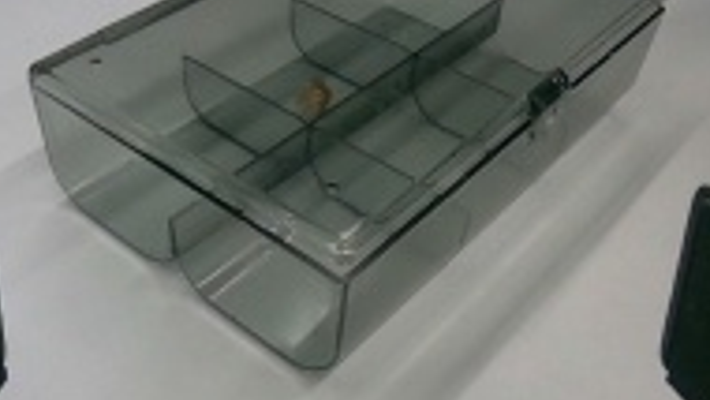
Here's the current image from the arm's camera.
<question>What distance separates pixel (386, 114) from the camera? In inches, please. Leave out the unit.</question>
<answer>11.9</answer>
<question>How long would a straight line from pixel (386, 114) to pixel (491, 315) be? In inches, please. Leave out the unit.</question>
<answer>3.6</answer>
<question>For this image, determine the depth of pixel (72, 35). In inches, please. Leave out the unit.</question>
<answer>13.7</answer>
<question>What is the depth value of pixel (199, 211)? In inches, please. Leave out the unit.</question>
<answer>8.4</answer>
